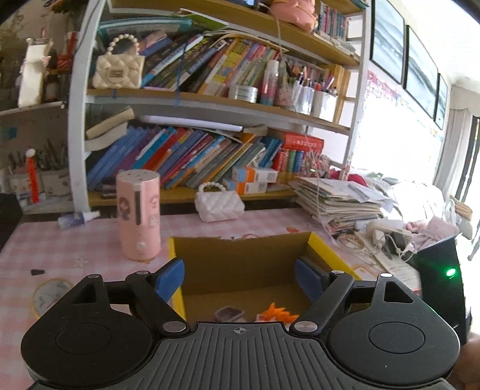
[request] After rotating the photo 90 degrees clockwise, is the white quilted purse located at [219, 204] lower or higher than the pink cylinder located at [138, 219]?
a) higher
b) lower
[reply] b) lower
[request] In image pixels, stepping by dx = x of the pink cylinder located at [138, 219] minus x of the white quilted purse located at [219, 204] moves you which way, left or right?
a) left
b) right
[reply] a) left
[request] If pixel size alone were used to judge real size, would that method underestimate or overestimate the pink cylinder located at [138, 219] relative to the white quilted purse located at [219, 204]?
a) overestimate
b) underestimate
[reply] a) overestimate
[request] If the two objects were slid sideways until they lined up along the camera's line of sight, which would be blocked from view, the white quilted purse located at [219, 204] or the pink cylinder located at [138, 219]?
a) the pink cylinder
b) the white quilted purse
[reply] b) the white quilted purse
